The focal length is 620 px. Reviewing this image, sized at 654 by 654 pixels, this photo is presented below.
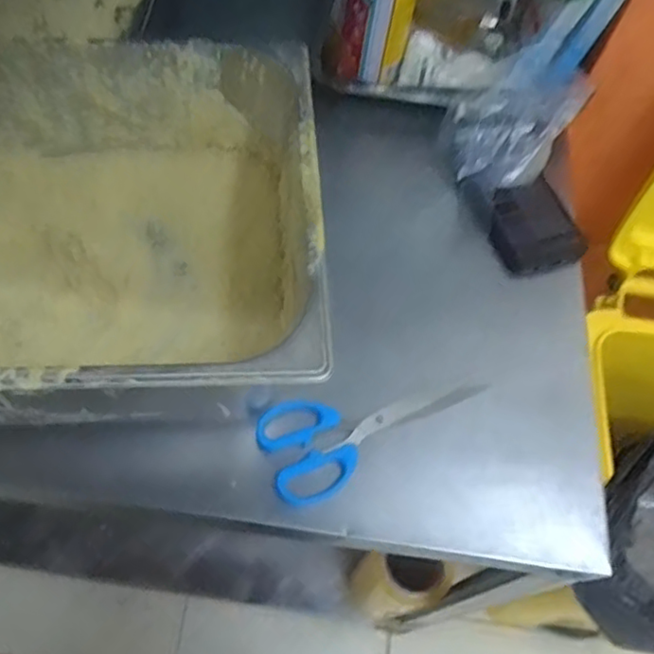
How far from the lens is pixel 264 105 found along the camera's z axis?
55.7 centimetres

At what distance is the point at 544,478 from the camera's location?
52.1cm

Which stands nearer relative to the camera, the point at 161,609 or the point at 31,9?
the point at 31,9

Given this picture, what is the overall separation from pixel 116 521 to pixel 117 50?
0.853m

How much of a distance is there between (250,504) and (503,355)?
0.256 metres

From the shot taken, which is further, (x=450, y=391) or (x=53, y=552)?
(x=53, y=552)

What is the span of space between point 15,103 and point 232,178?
0.207 meters

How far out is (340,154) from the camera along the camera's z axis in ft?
2.221

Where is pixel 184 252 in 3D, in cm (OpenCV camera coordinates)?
(-13.8, -7.2, 59.3)

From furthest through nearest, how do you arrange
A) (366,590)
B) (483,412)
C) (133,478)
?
(366,590) > (483,412) > (133,478)

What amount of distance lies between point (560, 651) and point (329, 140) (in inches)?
40.05

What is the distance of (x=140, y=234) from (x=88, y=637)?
2.825 feet

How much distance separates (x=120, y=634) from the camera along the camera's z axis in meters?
1.099

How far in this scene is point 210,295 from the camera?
1.865 feet

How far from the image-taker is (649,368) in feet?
3.506

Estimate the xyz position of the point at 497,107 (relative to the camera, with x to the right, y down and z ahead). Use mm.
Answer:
(170, -220, 634)

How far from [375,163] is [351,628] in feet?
2.822

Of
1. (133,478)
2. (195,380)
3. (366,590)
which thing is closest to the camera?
(195,380)

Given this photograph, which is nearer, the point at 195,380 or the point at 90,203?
the point at 195,380

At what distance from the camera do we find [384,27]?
0.629 m

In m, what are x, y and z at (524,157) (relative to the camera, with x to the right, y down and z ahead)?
(0.196, -0.169, 0.631)

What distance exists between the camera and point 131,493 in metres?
0.486

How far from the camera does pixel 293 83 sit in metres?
0.502
